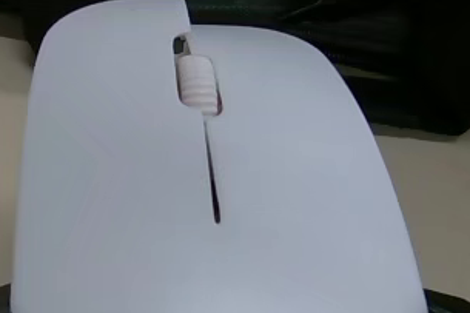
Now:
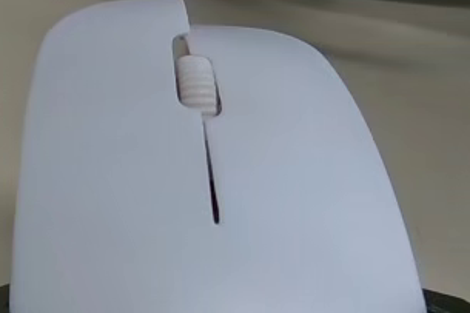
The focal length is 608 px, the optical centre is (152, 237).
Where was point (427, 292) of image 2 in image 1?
on the gripper
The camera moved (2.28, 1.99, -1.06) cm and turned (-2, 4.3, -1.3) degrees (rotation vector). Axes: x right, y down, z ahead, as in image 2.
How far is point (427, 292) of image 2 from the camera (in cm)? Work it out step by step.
Match in image 1: it moves with the camera, so can't triangulate
Depth by eye ≈ 9.0 cm
